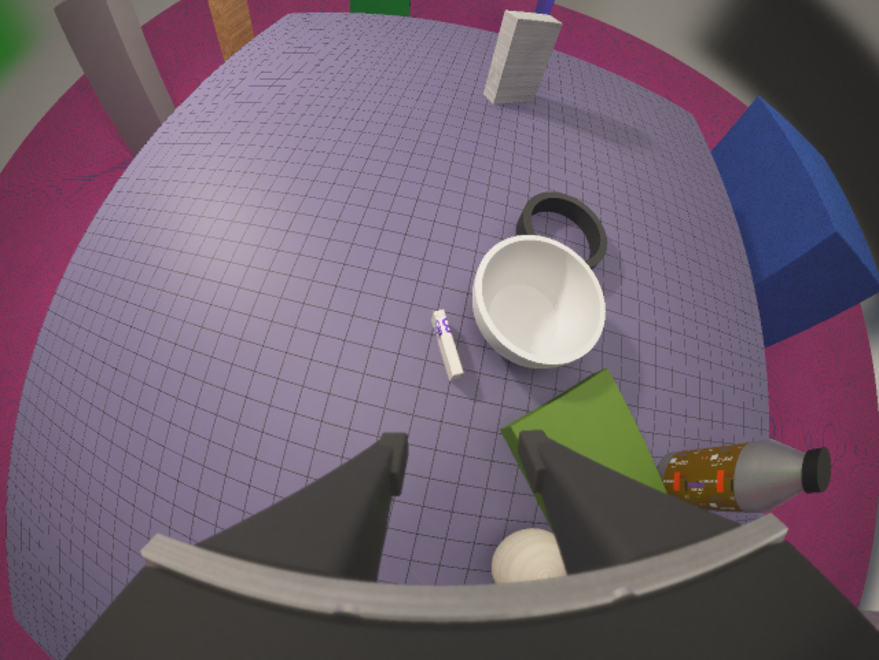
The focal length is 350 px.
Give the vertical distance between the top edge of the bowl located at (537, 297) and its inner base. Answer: 0.046 m.
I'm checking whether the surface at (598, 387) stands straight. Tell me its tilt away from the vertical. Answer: 90 deg.
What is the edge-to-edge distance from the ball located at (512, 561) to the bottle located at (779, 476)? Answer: 0.116 m.
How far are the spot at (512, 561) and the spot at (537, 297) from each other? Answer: 0.216 m.
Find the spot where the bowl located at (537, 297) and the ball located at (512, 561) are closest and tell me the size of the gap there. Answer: 0.118 m.
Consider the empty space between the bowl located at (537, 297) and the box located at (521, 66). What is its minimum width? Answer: 0.267 m.
